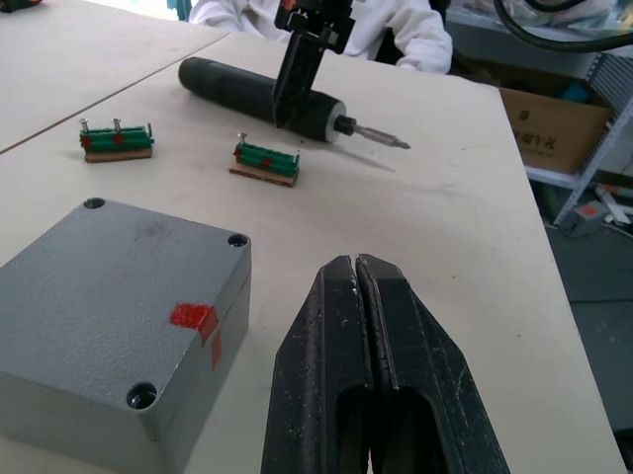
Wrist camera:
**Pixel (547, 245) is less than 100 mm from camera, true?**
No.

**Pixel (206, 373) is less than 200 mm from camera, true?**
Yes.

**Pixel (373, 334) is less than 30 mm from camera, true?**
No.

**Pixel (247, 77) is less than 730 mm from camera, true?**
Yes.

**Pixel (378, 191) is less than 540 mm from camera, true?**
Yes.

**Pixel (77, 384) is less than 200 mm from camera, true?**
Yes.

